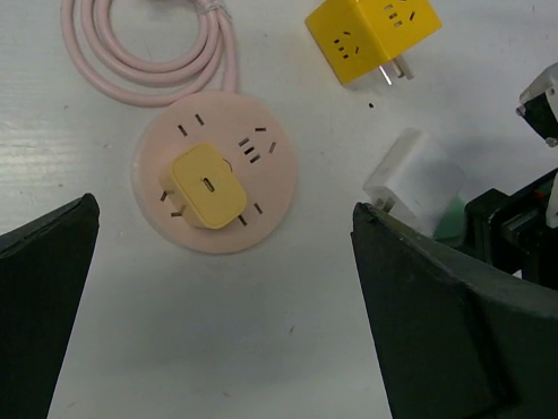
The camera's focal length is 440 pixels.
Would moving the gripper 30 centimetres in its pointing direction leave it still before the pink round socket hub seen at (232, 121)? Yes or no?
no
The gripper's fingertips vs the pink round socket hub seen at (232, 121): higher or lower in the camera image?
lower
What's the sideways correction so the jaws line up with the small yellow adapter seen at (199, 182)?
left 1.6 centimetres
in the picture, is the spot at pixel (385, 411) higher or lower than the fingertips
lower
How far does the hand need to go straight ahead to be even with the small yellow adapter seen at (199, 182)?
roughly 5.1 centimetres
